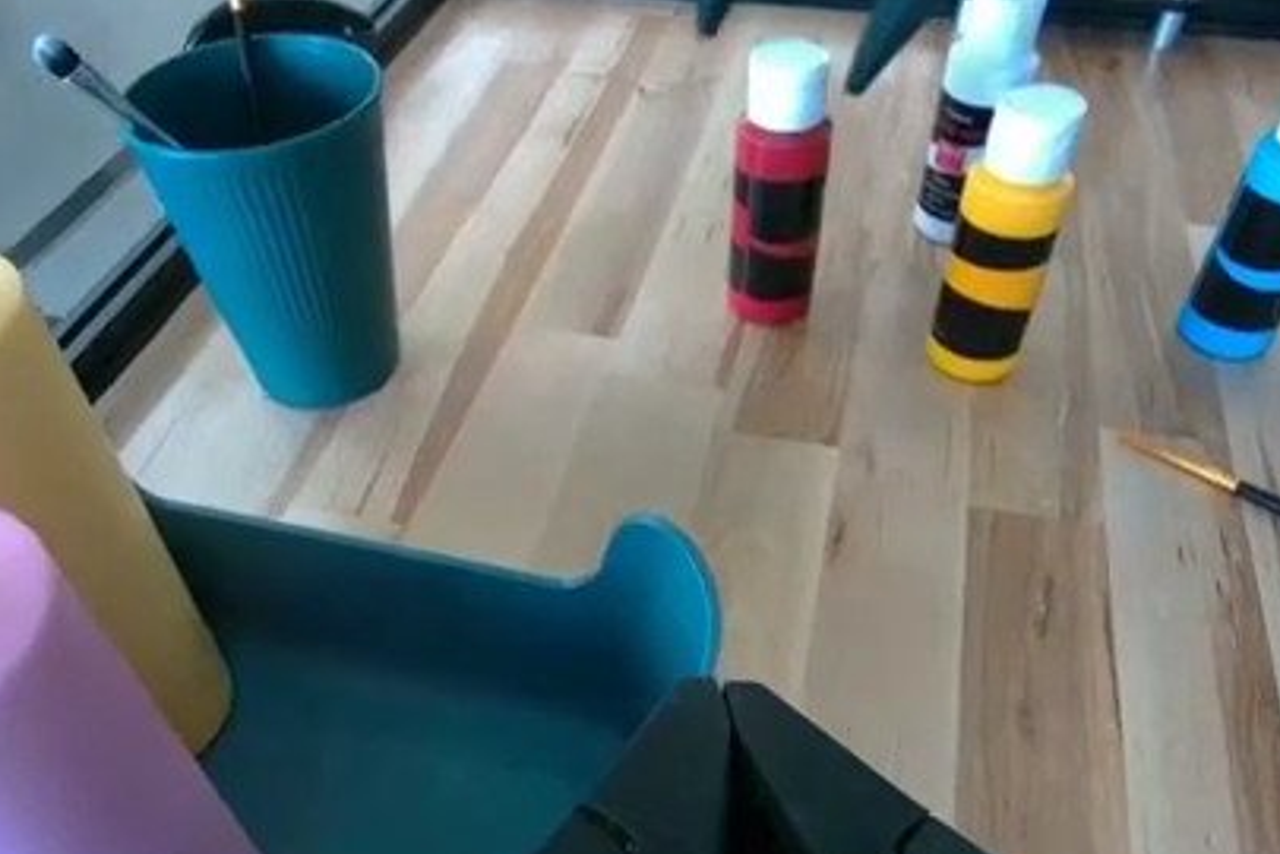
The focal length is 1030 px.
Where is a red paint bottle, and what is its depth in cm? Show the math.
Location: (788, 131)
Edge pixels: (734, 178), (822, 184)
Span in pixels = sqrt((822 - 734)^2 + (184 - 178)^2) = 88 px
Actual span ≈ 3.1 cm
Distance = focal length * actual span / span in pixels = 1030 * 3.1 / 88 = 36.3 cm
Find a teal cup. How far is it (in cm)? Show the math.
Location: (267, 185)
Edge pixels: (175, 229), (386, 215)
Span in pixels = sqrt((386 - 175)^2 + (229 - 215)^2) = 211 px
Actual span ≈ 6.5 cm
Distance = focal length * actual span / span in pixels = 1030 * 6.5 / 211 = 31.7 cm
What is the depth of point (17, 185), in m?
2.247
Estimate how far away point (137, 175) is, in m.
2.243
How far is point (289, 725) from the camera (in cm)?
28.6
